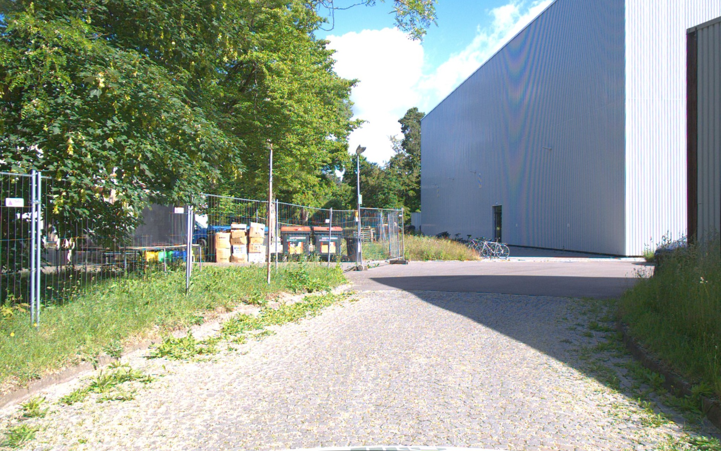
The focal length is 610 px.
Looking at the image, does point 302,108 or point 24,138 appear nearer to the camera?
point 24,138

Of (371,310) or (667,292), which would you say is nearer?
(667,292)

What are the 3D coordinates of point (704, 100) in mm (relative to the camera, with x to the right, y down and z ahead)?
(7417, -2531, 13316)

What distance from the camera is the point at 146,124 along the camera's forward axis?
28.3 feet

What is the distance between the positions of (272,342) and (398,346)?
1697mm

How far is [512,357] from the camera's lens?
23.2 feet

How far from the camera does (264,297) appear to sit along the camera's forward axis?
1153cm

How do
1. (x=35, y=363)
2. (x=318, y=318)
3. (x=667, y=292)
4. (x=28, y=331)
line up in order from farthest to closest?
(x=318, y=318) → (x=667, y=292) → (x=28, y=331) → (x=35, y=363)

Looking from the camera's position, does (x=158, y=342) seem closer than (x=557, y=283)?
Yes

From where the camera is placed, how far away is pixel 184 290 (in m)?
10.4

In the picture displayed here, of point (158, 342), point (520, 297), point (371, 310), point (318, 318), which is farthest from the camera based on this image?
point (520, 297)

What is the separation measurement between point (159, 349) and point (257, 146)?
21.1 m

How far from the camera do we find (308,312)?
1069 cm

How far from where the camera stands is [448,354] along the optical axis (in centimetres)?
701

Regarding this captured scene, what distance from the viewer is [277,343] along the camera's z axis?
25.9 ft

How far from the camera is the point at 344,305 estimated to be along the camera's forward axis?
1155 centimetres

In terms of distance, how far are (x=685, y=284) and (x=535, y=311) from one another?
11.8ft

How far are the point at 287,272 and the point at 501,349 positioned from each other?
687 centimetres

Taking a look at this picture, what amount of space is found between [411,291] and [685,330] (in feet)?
24.0

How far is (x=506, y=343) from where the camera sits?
7.92 m

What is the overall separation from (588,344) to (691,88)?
27.7 feet

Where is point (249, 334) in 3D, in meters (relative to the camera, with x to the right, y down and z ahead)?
(-1.67, 1.53, 8.63)

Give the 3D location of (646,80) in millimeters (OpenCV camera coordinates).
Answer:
(13314, -6382, 28878)
